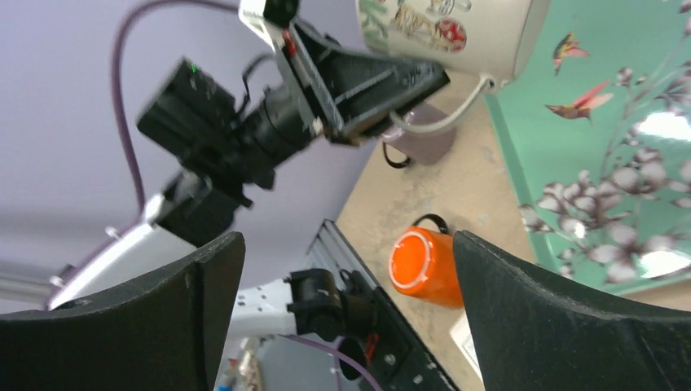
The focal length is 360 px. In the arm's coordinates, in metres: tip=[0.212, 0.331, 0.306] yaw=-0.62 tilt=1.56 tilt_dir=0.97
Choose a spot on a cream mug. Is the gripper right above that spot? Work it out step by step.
Cream mug: pixel (468, 34)
Spot straight below the gripper: (639, 345)
Offset right in the image: about 0.059 m (as if seen from straight overhead; perspective puts the point's pixel left of the landing spot)
Offset up in the image: about 0.127 m
Image right, in the arm's axes = (cos(yaw), sin(yaw)) = (cos(-0.62), sin(-0.62)) = (0.814, -0.581)
Image up, in the arm's axes = (-sin(yaw), cos(yaw)) = (0.581, 0.814)
Move = offset right * image right + offset up * image up = 0.059 * (0.814, -0.581) + 0.127 * (0.581, 0.814) = (0.122, 0.069) m
New position = tip + move = (0.212, 0.331) + (0.122, 0.069) = (0.334, 0.400) m
Distance to move = sqrt(0.122^2 + 0.069^2) = 0.140 m
Lined up (within 0.02 m)? 0.140 >= 0.02, so no
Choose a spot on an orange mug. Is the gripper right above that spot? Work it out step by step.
Orange mug: pixel (423, 276)
Spot straight below the gripper: (639, 345)
Offset right in the image: about -0.144 m
Offset up in the image: about 0.092 m
Image right, in the arm's axes = (cos(yaw), sin(yaw)) = (cos(-0.62), sin(-0.62)) = (0.814, -0.581)
Image up, in the arm's axes = (-sin(yaw), cos(yaw)) = (0.581, 0.814)
Move = offset right * image right + offset up * image up = -0.144 * (0.814, -0.581) + 0.092 * (0.581, 0.814) = (-0.064, 0.159) m
New position = tip + move = (0.212, 0.331) + (-0.064, 0.159) = (0.148, 0.490) m
Distance to move = sqrt((-0.064)^2 + 0.159^2) = 0.171 m
Lined up (within 0.02 m)? 0.171 >= 0.02, so no
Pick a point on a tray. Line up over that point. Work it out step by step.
Tray: pixel (591, 118)
Spot straight below the gripper: (639, 345)
Offset right in the image: about 0.054 m (as if seen from straight overhead; perspective puts the point's pixel left of the landing spot)
Offset up in the image: about 0.218 m
Image right, in the arm's axes = (cos(yaw), sin(yaw)) = (cos(-0.62), sin(-0.62)) = (0.814, -0.581)
Image up, in the arm's axes = (-sin(yaw), cos(yaw)) = (0.581, 0.814)
Move = offset right * image right + offset up * image up = 0.054 * (0.814, -0.581) + 0.218 * (0.581, 0.814) = (0.171, 0.146) m
New position = tip + move = (0.212, 0.331) + (0.171, 0.146) = (0.383, 0.477) m
Distance to move = sqrt(0.171^2 + 0.146^2) = 0.225 m
Already lined up (within 0.02 m)? 0.225 >= 0.02, so no
